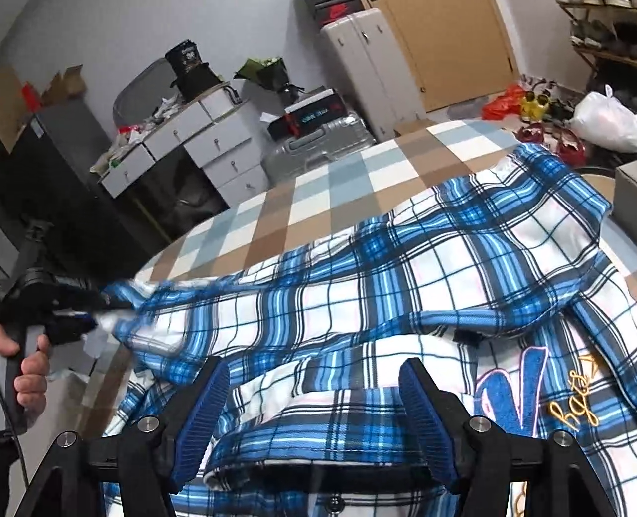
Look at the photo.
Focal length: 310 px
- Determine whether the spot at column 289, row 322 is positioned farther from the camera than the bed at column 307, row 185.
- no
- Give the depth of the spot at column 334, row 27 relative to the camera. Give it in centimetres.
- I'd estimate 102.2 centimetres.
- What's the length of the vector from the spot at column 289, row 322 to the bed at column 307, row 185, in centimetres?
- The distance is about 30.0 centimetres.
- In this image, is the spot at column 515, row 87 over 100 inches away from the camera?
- no
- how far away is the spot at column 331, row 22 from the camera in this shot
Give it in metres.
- Roughly 1.082 metres.
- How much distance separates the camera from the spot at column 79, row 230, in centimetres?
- 158.1 centimetres, roughly.
